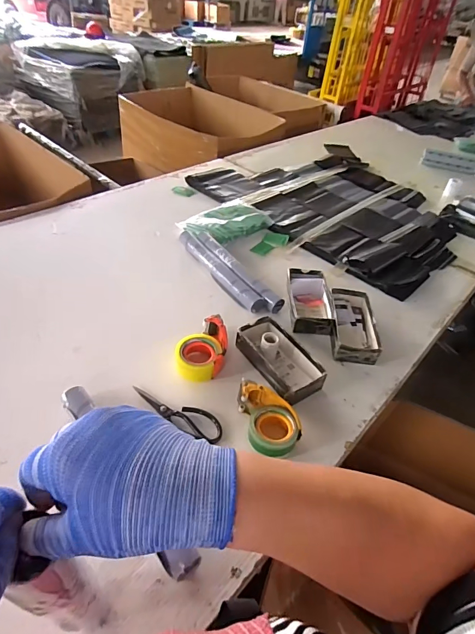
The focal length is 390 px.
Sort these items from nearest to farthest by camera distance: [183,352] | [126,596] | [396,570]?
[396,570] → [126,596] → [183,352]

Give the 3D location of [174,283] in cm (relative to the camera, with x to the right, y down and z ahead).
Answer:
(-18.5, -9.8, 114.0)

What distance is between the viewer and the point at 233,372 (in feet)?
3.041

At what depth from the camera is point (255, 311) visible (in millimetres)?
1048

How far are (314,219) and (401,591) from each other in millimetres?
1311

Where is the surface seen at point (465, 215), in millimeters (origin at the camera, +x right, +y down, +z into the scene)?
(965, -430, 1632)

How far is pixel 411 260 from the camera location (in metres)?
1.328

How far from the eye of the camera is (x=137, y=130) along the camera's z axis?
247.8cm

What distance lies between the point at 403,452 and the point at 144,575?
122.8 cm

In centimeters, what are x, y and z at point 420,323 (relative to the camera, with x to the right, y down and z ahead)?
(52.6, 1.8, 111.3)

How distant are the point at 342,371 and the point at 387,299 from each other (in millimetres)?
366

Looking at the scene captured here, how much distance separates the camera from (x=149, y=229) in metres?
1.317

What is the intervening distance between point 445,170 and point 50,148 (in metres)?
1.996

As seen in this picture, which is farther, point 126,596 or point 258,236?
point 258,236

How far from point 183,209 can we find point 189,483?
1325mm

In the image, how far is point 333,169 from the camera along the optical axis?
5.992ft

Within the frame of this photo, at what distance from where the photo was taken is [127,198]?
1461mm

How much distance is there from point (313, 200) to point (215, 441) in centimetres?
118.1

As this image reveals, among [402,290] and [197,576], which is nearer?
[197,576]

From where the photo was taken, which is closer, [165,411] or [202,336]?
[165,411]

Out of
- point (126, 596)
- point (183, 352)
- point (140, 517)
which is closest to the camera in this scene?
point (140, 517)

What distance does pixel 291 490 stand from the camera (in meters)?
0.247

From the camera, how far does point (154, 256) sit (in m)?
1.210
